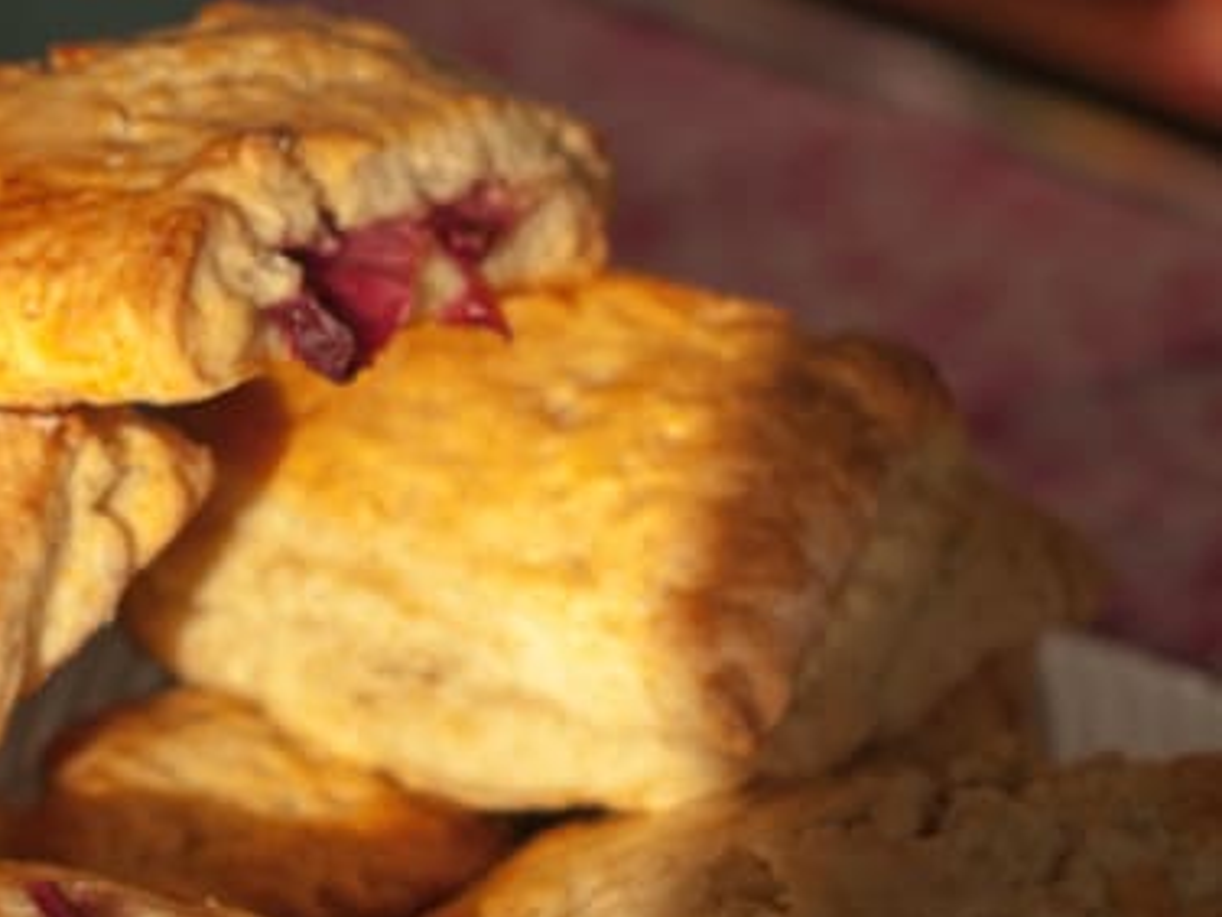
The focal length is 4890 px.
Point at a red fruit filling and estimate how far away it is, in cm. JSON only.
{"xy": [388, 281], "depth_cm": 46.3}
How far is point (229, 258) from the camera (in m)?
0.45
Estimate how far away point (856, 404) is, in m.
0.48
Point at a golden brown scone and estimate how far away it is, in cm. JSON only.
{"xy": [602, 547], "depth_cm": 47.0}
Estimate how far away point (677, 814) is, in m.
0.47
